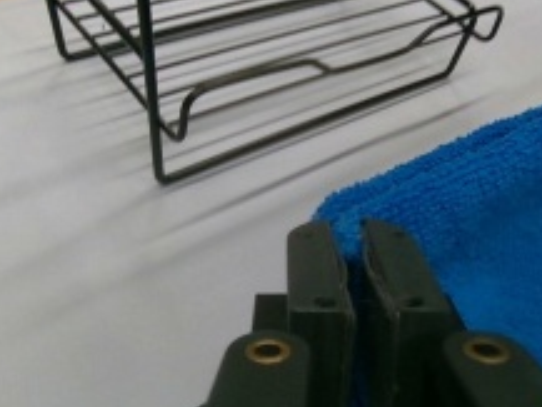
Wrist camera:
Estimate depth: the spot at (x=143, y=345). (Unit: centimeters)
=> The range from the camera to the spot at (x=143, y=345) is 19.1 centimeters.
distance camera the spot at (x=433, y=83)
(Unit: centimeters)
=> The estimated depth of the spot at (x=433, y=83) from the camera is 32.9 centimeters.
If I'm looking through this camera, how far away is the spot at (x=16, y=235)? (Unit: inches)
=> The range from the camera to the spot at (x=16, y=235) is 8.5 inches.
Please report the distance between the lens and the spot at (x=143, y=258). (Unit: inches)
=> The spot at (x=143, y=258) lies at roughly 8.5 inches from the camera.
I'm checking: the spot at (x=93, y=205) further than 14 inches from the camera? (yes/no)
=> No.
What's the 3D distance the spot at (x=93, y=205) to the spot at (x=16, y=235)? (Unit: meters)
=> The Euclidean distance from the spot at (x=93, y=205) to the spot at (x=16, y=235) measures 0.032 meters.
